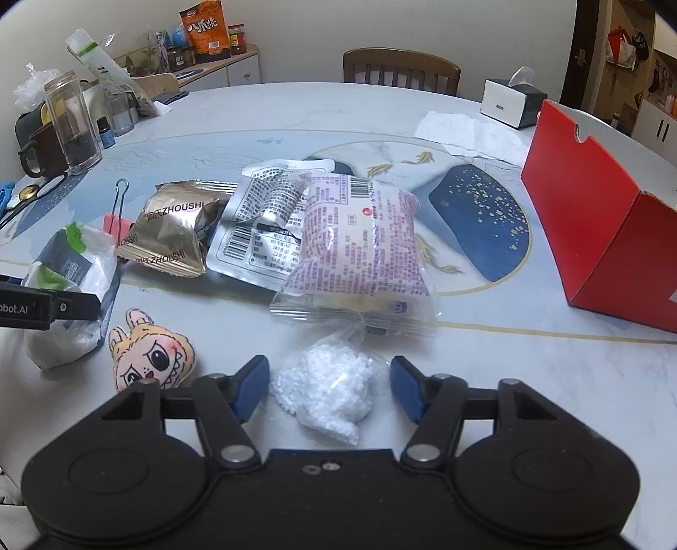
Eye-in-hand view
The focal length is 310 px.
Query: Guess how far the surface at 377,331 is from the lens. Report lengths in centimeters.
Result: The surface at 377,331 sits about 17.9 cm away.
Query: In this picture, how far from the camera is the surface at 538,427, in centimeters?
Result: Around 5.7 cm.
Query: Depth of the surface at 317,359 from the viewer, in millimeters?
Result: Roughly 133 mm from the viewpoint.
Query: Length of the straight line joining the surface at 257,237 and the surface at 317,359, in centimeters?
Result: It comes to 8.8 cm.
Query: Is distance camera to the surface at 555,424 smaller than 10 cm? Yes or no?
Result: Yes.
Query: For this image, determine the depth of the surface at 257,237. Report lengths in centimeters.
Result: Its depth is about 18.4 cm.
